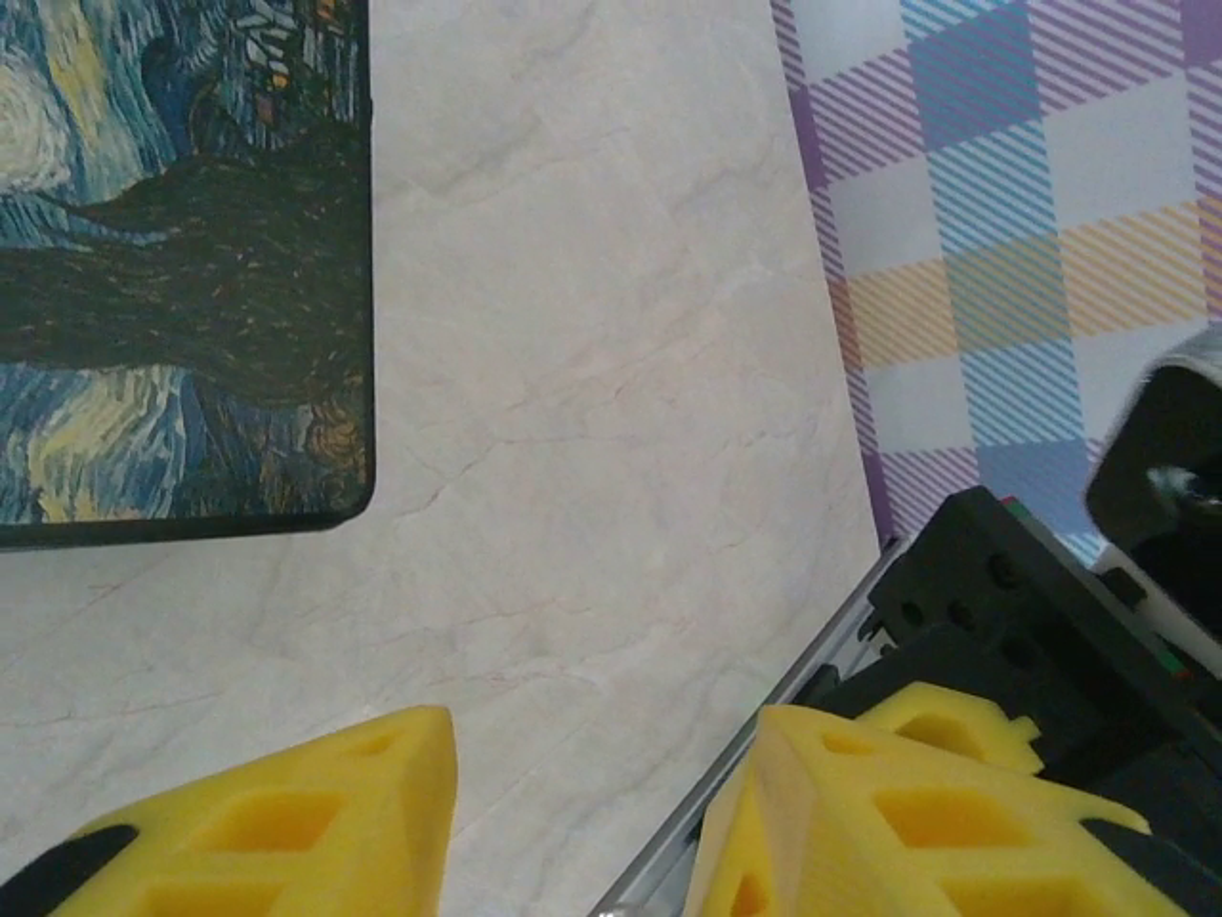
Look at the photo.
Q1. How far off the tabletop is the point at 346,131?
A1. 3.4 inches

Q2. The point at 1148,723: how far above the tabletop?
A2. 10.1 inches

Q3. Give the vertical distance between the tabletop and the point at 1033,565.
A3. 9.5 inches

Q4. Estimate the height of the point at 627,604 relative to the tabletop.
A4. 0.0 inches

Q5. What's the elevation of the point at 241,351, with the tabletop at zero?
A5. 3.4 inches

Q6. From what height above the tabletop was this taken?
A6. 10.8 inches

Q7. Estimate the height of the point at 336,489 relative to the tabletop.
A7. 3.4 inches

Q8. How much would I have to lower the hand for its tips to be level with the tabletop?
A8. 8.3 inches

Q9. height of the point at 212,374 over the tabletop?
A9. 3.4 inches

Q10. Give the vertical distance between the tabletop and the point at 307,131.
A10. 3.4 inches

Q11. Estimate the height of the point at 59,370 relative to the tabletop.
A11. 3.4 inches

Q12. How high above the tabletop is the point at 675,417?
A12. 0.0 inches

